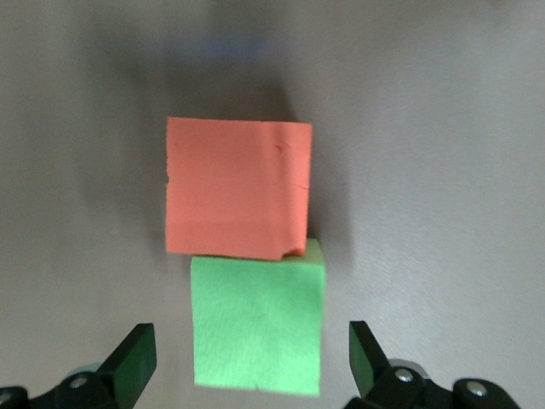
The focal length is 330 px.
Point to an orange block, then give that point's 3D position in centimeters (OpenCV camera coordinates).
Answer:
[236, 187], at (-1.6, -0.8, 14.0)

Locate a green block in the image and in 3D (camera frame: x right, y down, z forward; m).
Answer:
(256, 324), at (-0.008, 0.053, 0.147)

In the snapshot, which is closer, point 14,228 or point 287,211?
point 287,211

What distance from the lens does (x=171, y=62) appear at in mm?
194

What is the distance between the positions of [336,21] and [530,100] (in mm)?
115

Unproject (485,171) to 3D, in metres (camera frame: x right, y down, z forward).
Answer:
(0.119, -0.019, 0.183)

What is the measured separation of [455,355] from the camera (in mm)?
198

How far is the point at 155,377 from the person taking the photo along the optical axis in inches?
8.57

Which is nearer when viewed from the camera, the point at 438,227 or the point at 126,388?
the point at 126,388

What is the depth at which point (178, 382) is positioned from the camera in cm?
21.7

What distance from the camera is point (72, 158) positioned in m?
0.208

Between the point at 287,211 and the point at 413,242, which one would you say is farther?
the point at 413,242

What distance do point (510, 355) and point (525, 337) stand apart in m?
0.014

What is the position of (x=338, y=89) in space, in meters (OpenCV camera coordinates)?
(0.036, -0.066, 0.187)

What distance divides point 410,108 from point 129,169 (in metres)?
0.172

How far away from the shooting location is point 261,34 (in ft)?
0.612

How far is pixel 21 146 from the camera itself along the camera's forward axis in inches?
8.26

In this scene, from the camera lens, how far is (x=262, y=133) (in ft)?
0.442

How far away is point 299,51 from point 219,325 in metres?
0.151
